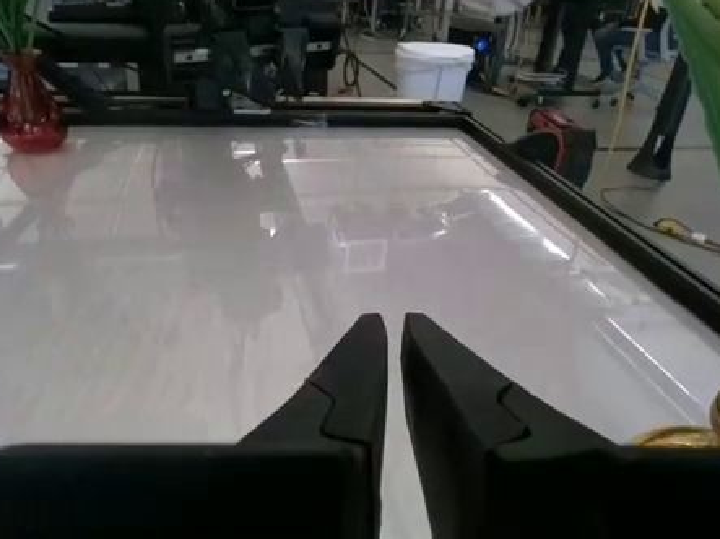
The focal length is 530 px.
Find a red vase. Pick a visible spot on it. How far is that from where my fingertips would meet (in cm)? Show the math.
Where the fingertips would meet: at (396, 337), depth ≈ 10.9 cm
Red vase: at (33, 127), depth ≈ 57.1 cm
Forward = object depth − fingertip depth = 57.1 − 10.9 = 46.2 cm
Right of the fingertips ≈ -35.4 cm
Down from the fingertips ≈ -15.2 cm
Straight-line distance = √(forward² + right² + down²) = √(46.2² + (-35.4)² + (-15.2)²) = 60.2 cm
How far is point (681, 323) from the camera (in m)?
0.374
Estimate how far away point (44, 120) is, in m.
0.579
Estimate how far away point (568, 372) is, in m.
0.319
